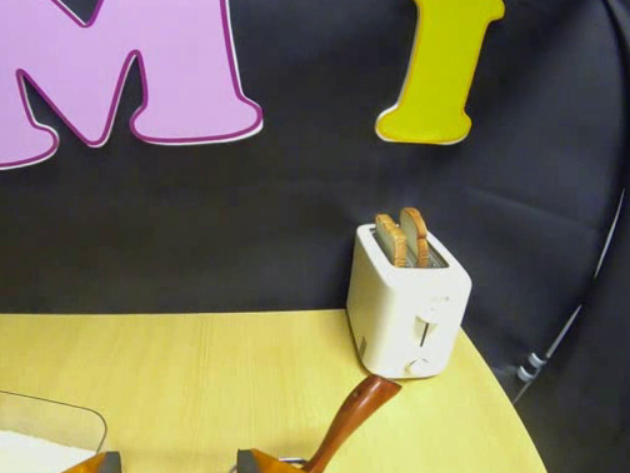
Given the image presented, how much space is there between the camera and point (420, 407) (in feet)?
1.570

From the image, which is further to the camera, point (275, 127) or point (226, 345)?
point (226, 345)

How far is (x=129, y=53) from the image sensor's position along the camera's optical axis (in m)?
0.367

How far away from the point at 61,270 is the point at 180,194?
246 millimetres

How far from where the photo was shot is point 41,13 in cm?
30.2

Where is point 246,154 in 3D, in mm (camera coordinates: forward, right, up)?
(494, -80, 117)

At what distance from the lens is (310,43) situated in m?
0.428

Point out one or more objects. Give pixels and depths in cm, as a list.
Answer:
- wooden spoon (345,424): 27.3 cm

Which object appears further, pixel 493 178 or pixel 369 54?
pixel 493 178

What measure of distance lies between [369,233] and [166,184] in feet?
0.999

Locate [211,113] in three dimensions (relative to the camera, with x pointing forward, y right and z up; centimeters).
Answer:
(43.9, -10.9, 16.5)

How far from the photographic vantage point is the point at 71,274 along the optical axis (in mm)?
535

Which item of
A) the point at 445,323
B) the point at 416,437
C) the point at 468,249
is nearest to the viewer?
the point at 416,437

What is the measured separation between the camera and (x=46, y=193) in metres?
0.438

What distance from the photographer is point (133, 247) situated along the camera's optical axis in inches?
21.02

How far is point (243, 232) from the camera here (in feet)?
1.855

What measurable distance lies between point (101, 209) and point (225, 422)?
14.04 inches

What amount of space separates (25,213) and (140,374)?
31.2 cm
